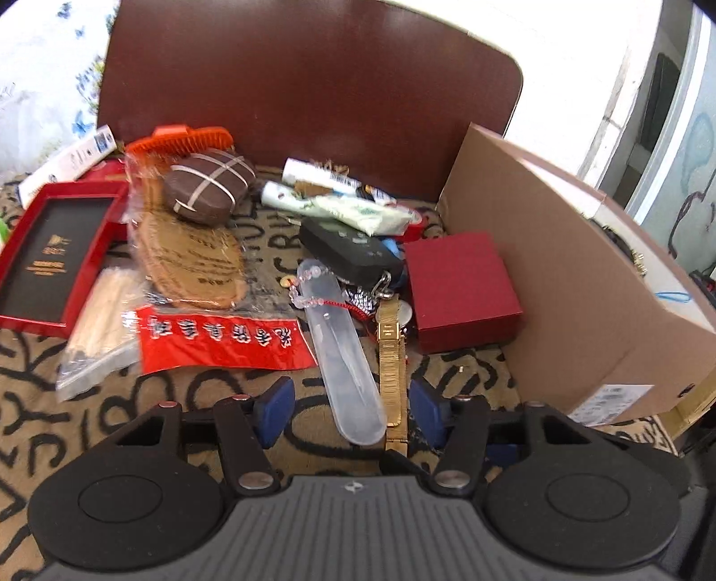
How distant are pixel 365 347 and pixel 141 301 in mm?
139

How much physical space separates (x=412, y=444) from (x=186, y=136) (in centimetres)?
30.4

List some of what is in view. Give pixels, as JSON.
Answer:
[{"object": "clear tube", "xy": [343, 358]}]

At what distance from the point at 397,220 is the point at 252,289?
0.131 meters

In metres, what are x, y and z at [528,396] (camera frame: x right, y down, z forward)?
(0.120, 0.063, 0.198)

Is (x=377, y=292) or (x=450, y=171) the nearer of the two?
(x=377, y=292)

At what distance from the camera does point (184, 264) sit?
0.587 ft

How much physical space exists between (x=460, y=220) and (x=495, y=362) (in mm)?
163

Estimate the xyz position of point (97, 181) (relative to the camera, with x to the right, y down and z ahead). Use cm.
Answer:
(-21.5, -10.3, 20.5)

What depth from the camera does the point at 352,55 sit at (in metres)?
0.278

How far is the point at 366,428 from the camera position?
6.66 inches

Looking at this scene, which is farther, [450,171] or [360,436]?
[450,171]

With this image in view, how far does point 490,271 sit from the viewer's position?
21.6 centimetres

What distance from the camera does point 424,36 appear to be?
26.5cm

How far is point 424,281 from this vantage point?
22.5cm

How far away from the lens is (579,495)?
46 mm

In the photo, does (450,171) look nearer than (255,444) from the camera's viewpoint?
No

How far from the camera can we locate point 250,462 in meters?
0.066
